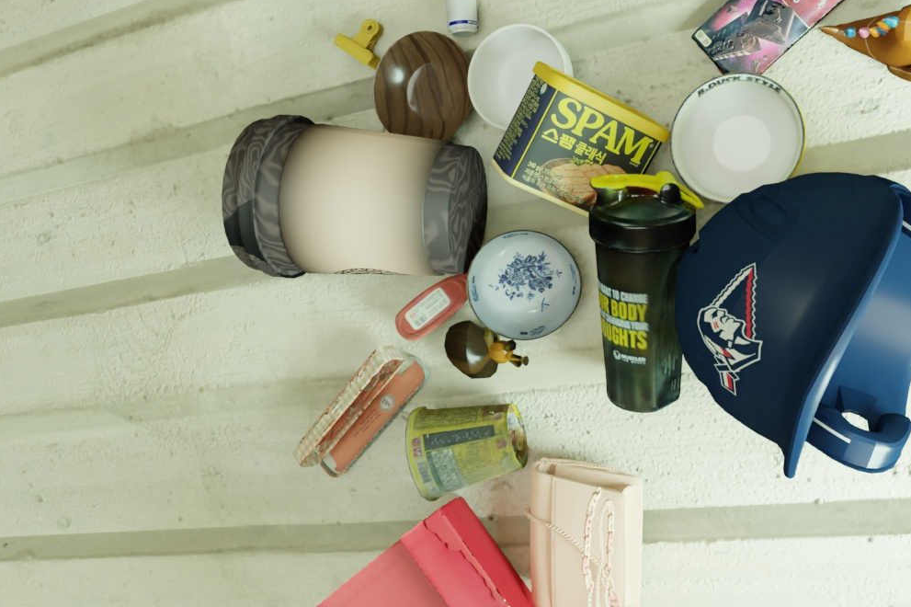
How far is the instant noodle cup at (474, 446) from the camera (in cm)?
88.3
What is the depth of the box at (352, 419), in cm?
94.8
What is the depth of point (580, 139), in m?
0.757
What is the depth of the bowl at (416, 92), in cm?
89.7
